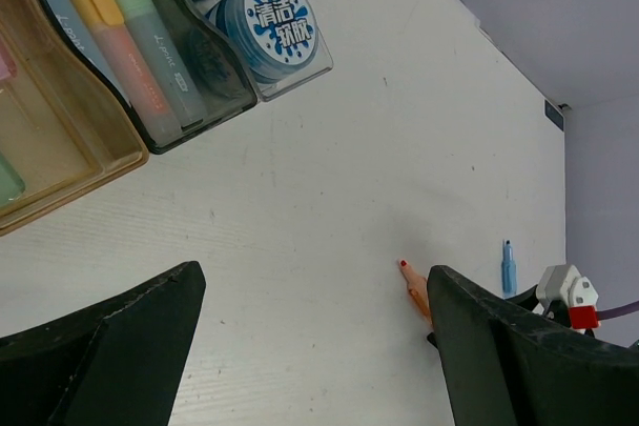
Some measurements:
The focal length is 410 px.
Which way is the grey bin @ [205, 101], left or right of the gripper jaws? left
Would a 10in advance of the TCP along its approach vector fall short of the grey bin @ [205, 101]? No.
